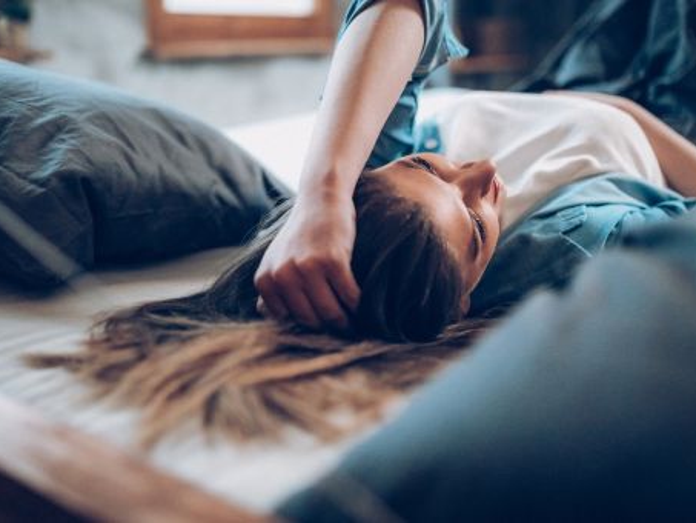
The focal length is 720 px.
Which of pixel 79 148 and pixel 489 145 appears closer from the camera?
pixel 79 148

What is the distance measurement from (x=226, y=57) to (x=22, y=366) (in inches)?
92.3

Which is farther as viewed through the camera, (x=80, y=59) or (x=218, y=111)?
(x=218, y=111)

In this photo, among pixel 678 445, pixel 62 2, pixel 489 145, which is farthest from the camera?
pixel 62 2

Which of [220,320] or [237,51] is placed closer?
[220,320]

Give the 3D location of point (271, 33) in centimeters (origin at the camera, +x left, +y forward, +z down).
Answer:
(32, 297, -94)

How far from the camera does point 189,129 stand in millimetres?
909

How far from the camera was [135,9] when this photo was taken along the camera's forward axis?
243 centimetres

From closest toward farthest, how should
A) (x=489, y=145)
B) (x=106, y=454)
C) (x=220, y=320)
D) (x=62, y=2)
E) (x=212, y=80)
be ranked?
(x=106, y=454) → (x=220, y=320) → (x=489, y=145) → (x=62, y=2) → (x=212, y=80)

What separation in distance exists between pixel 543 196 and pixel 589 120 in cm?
19

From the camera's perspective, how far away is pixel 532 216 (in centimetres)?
93

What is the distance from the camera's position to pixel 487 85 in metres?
3.73

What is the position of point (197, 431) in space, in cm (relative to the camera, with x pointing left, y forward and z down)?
(10, 46, 11)

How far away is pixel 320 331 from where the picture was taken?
2.05 ft

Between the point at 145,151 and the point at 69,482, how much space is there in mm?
518

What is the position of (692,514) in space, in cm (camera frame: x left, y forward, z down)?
(-13, 28, 10)

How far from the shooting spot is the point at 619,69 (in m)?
1.49

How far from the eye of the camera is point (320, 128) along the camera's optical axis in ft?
2.49

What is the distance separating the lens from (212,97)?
8.89 ft

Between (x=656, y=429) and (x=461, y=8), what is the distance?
11.5ft

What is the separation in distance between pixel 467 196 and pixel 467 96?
51 centimetres

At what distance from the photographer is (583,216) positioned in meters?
0.84
